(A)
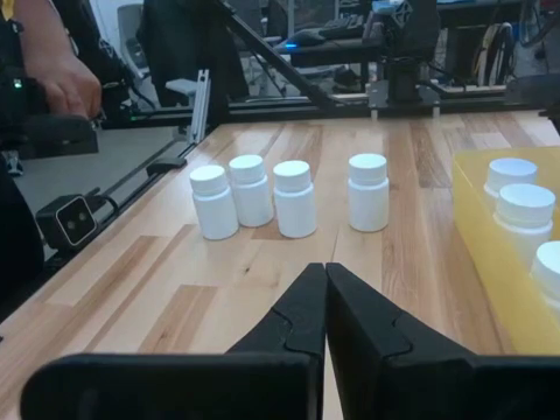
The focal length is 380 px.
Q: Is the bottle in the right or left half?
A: right
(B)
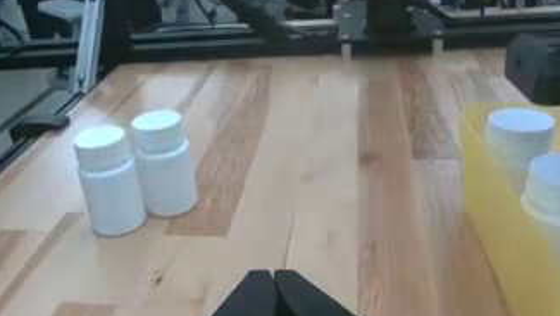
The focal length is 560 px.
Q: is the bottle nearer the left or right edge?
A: left
